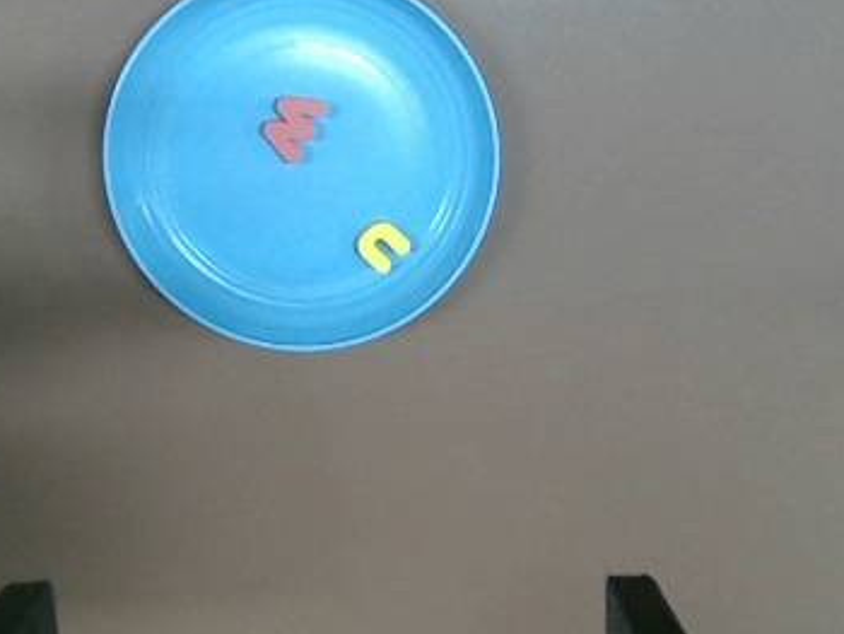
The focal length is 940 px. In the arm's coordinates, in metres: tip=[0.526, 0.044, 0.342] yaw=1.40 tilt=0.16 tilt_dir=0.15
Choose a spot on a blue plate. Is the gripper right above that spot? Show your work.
Blue plate: at (302, 150)
Going straight down, the gripper lands at: (334, 195)
Gap right in the picture ≈ -0.015 m
Gap up in the picture ≈ 0.025 m
Picture right, in the arm's axes = (cos(yaw), sin(yaw)) = (cos(1.40), sin(1.40)) = (0.170, 0.985)
Picture up, in the arm's axes = (-sin(yaw), cos(yaw)) = (-0.985, 0.170)
Move = gap right × picture right + gap up × picture up = -0.015 × (0.170, 0.985) + 0.025 × (-0.985, 0.170) = (-0.027, -0.011) m
New position = tip + move = (0.526, 0.044) + (-0.027, -0.011) = (0.499, 0.033) m
Distance to move = √((-0.027)² + (-0.011)²) = 0.029 m
Lined up (within 0.02 m)? 0.029 ≥ 0.02, so no
